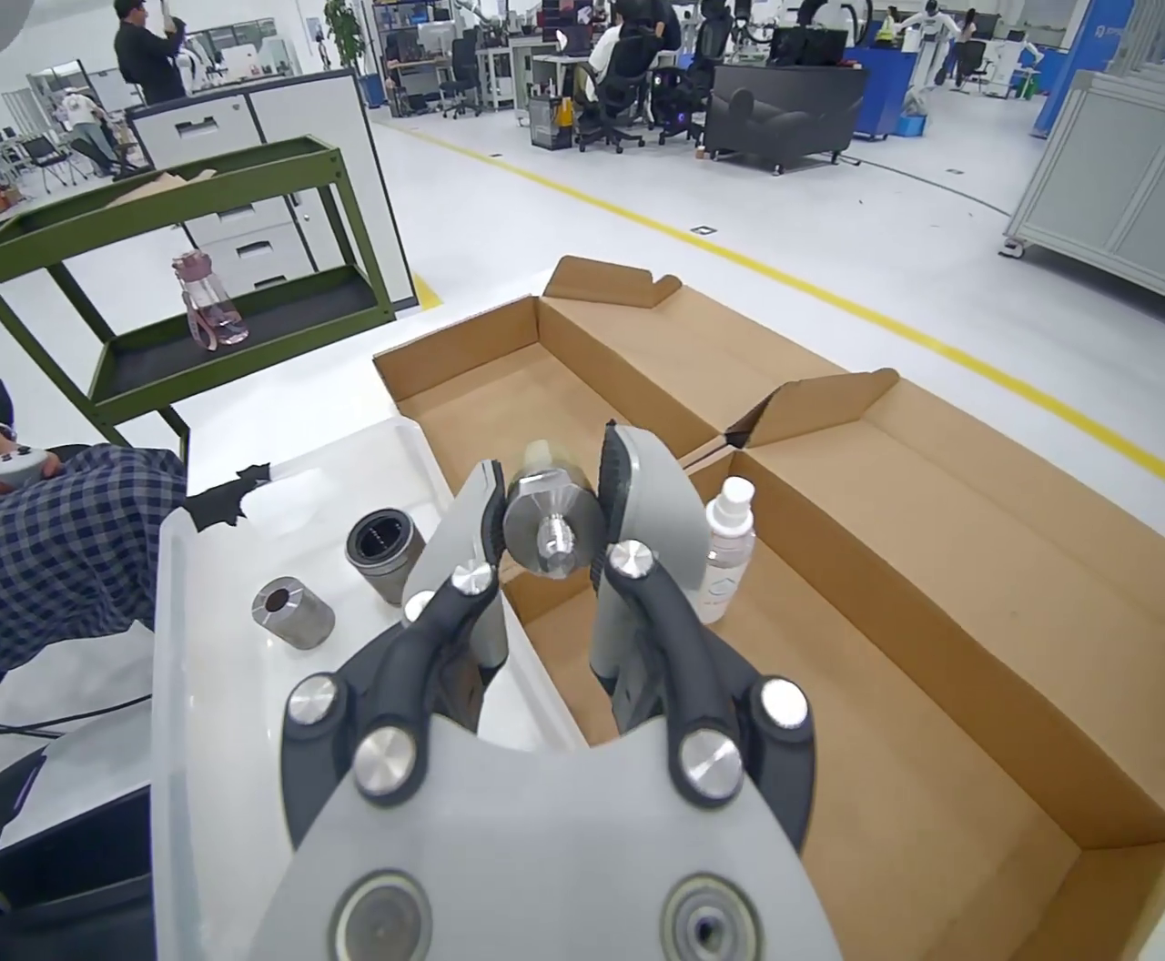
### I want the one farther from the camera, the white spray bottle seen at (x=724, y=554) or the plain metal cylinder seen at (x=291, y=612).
The plain metal cylinder

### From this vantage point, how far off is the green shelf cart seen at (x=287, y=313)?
1.09 m

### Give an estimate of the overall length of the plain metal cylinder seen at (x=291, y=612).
0.06 m

